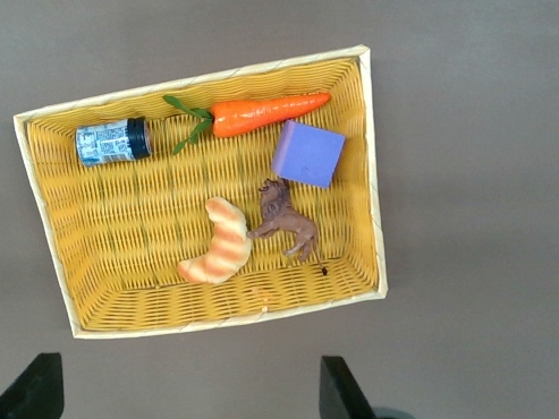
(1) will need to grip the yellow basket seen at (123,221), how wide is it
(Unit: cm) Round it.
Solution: 38 centimeters
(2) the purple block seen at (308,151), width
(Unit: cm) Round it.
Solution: 7 centimeters
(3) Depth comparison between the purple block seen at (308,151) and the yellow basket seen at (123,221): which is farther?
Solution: the yellow basket
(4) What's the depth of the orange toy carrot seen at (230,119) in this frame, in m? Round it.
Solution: 0.50 meters
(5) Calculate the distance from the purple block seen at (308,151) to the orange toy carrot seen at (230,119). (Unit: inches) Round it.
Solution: 4 inches
